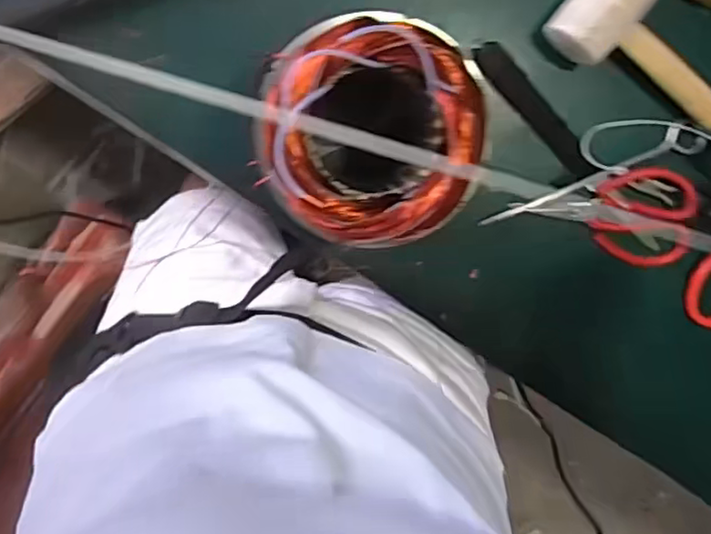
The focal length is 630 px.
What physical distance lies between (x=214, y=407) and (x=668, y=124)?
0.474 metres

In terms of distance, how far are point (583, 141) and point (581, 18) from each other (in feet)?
0.356

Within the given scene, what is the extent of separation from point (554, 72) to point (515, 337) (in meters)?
0.259

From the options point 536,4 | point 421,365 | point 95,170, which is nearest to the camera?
point 421,365

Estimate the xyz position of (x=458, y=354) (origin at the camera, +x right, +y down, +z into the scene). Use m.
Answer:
(0.087, 0.071, 0.574)

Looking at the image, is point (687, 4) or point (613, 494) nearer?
point (687, 4)

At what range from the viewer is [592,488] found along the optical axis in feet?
4.506

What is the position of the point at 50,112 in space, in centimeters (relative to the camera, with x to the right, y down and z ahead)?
(-60.5, -30.6, 116.4)

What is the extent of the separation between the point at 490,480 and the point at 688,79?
375mm

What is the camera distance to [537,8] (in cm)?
54.2

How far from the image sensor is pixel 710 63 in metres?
0.568

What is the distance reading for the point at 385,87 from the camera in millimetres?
518

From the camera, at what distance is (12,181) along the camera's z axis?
1201mm

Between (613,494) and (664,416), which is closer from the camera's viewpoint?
(664,416)

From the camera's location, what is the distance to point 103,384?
388 millimetres

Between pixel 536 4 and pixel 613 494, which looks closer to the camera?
pixel 536 4

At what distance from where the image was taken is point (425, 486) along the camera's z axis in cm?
31.6

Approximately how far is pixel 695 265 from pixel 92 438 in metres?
0.523

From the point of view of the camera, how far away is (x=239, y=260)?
55.1cm

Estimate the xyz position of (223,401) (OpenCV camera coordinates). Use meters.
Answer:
(-0.070, 0.067, 0.334)

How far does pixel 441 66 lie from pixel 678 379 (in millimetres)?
402

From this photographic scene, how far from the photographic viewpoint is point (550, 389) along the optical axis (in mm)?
653

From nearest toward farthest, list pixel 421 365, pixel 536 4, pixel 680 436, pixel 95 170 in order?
pixel 421 365
pixel 536 4
pixel 680 436
pixel 95 170
